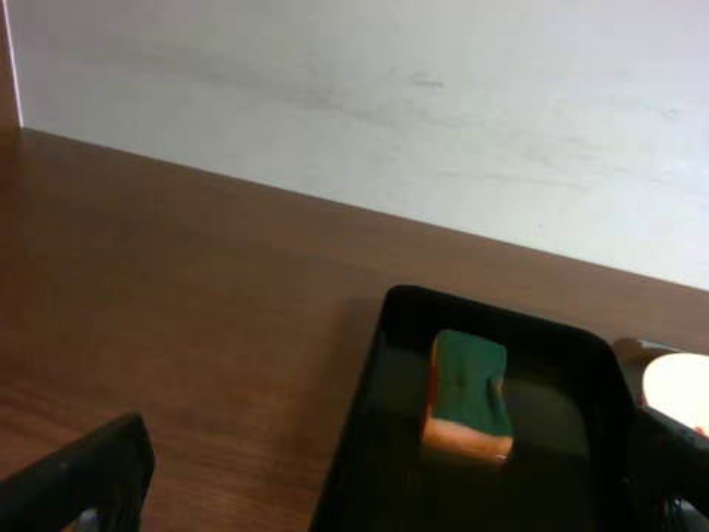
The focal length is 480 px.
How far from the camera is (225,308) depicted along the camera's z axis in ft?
1.350

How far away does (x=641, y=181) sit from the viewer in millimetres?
553

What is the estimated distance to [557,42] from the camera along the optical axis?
0.507m

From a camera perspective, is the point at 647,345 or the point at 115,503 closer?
the point at 115,503

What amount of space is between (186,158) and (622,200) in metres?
0.567

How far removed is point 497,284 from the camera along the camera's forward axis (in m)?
0.520

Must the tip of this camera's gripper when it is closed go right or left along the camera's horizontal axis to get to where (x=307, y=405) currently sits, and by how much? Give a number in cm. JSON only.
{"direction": "left", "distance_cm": 3.8}

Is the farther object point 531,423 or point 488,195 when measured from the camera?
point 488,195

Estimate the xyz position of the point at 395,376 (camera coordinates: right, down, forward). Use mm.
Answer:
(31, 83, 363)

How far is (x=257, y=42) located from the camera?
575 millimetres

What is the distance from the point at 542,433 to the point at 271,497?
19.2 centimetres

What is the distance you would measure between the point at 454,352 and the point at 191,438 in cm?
18.5

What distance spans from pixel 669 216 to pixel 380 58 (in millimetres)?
404

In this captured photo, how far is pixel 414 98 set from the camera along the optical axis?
0.566m

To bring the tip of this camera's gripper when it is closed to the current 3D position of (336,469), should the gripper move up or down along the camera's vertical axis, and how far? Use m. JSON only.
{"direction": "down", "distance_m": 0.074}

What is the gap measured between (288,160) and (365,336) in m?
0.315

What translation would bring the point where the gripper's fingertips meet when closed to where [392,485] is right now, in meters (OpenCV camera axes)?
(0.016, 0.096, 0.187)

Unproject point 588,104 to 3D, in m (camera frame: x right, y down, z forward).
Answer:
(0.268, -0.185, 0.528)

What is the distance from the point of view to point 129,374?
0.331m

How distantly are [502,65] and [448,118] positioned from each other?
0.275 ft

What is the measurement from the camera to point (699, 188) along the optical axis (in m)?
0.542

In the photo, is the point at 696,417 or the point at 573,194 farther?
the point at 573,194

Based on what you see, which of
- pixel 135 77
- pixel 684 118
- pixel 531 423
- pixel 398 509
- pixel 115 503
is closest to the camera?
pixel 115 503

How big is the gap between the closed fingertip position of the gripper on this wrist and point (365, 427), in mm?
233

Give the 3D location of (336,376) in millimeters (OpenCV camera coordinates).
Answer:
(-13, 82, 360)

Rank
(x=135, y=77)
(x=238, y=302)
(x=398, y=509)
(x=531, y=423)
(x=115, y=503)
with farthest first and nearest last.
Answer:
1. (x=135, y=77)
2. (x=238, y=302)
3. (x=531, y=423)
4. (x=398, y=509)
5. (x=115, y=503)

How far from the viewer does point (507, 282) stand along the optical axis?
52.7cm
